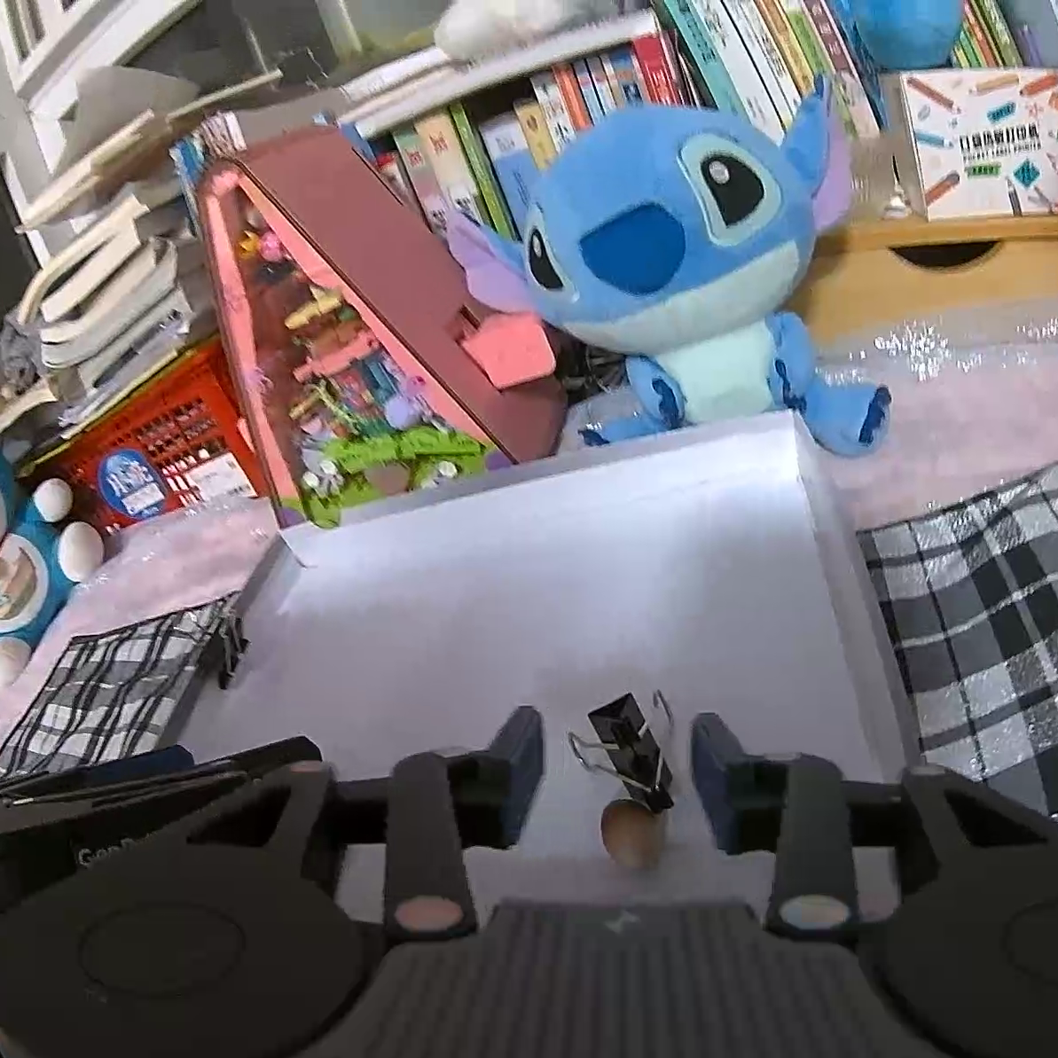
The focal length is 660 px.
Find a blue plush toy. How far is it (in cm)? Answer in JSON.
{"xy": [673, 226], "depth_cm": 25.0}
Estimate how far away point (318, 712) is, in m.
0.27
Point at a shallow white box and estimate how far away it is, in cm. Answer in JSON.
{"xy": [693, 566], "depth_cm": 27.7}
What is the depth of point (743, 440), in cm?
30.3
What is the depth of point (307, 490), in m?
0.38
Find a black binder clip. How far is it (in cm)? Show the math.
Pixel: (623, 734)
Opposite edges: (596, 710), (644, 804)
Size in the image = sqrt((644 - 596)^2 + (804 - 710)^2) = 106 px
True size: about 3.2 cm
Depth = focal length * true size / size in the image = 660 * 3.2 / 106 = 19.9 cm
